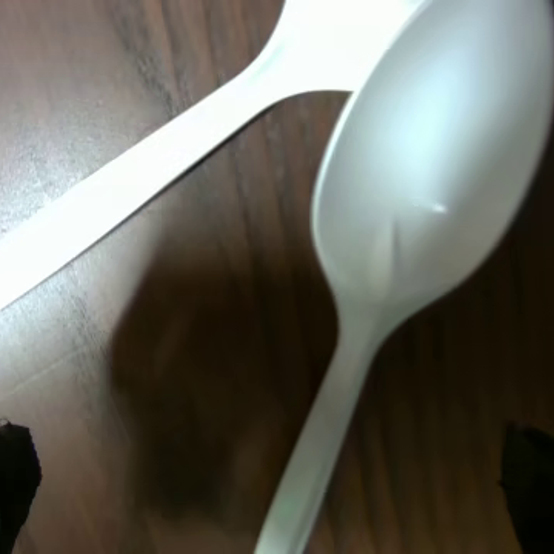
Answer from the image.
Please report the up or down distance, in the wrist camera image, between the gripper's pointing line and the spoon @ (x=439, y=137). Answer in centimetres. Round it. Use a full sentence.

The TCP, moving up or down in the tool frame to center on the spoon @ (x=439, y=137), needs to go 5 centimetres up.

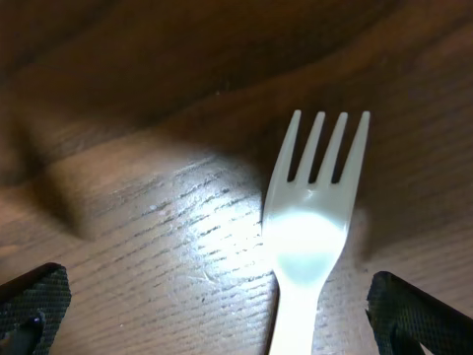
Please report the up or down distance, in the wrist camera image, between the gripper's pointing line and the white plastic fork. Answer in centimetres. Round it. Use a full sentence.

The TCP, moving up or down in the tool frame to center on the white plastic fork, needs to go 2 centimetres up.

